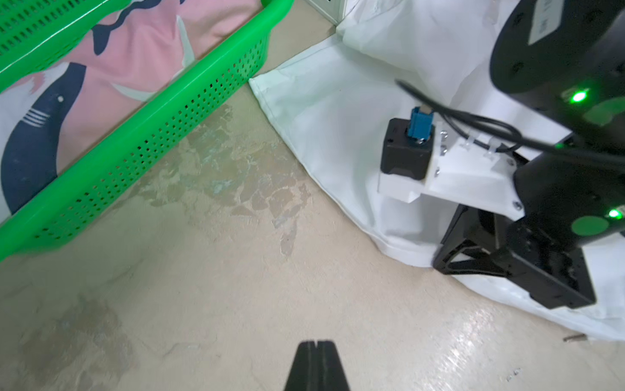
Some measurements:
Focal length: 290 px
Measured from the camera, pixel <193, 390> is 24.2 cm away.
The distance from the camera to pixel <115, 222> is 27.8 cm.
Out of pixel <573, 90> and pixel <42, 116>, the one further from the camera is pixel <42, 116>.
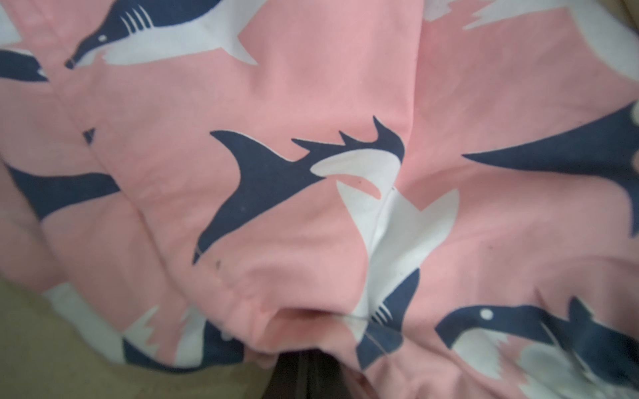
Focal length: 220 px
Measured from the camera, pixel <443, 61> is 10.9 cm away.
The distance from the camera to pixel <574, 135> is 9.2 cm.
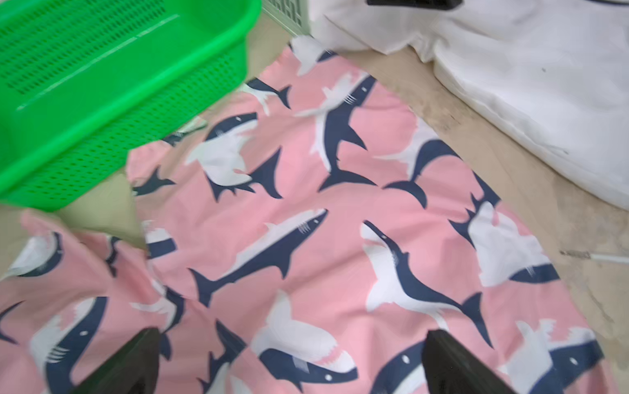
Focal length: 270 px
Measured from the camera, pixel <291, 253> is 27.2 cm away.
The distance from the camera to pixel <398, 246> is 27.3 cm.
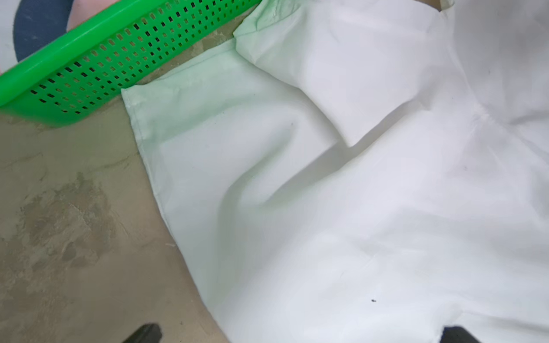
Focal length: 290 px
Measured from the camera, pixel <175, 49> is 29.3 cm away.
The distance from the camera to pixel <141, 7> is 21.1 cm.
